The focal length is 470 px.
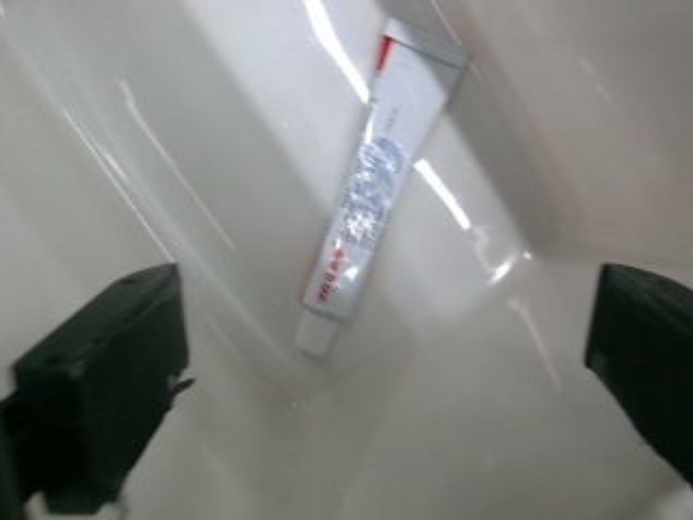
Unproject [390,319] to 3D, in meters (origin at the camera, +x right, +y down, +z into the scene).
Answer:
(0.019, 0.026, 0.206)

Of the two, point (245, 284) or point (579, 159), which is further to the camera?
point (245, 284)

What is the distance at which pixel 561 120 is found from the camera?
0.18m

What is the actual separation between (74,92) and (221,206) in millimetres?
74

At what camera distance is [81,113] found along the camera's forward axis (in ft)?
0.63

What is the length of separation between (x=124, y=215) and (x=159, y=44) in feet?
0.23

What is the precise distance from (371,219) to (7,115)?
0.459 ft

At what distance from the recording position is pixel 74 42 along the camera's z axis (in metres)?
0.19

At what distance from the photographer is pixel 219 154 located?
19.5cm

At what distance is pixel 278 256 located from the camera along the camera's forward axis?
20.2 centimetres

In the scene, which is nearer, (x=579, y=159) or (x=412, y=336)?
(x=579, y=159)

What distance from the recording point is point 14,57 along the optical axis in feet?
0.61

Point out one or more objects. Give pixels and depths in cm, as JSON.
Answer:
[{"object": "toothpaste tube", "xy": [367, 196], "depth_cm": 19.9}]

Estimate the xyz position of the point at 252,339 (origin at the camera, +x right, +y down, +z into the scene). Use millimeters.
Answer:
(-41, 35, 206)

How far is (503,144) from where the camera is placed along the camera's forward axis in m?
0.20

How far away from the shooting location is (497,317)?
0.20 meters

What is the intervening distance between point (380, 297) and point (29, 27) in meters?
0.18
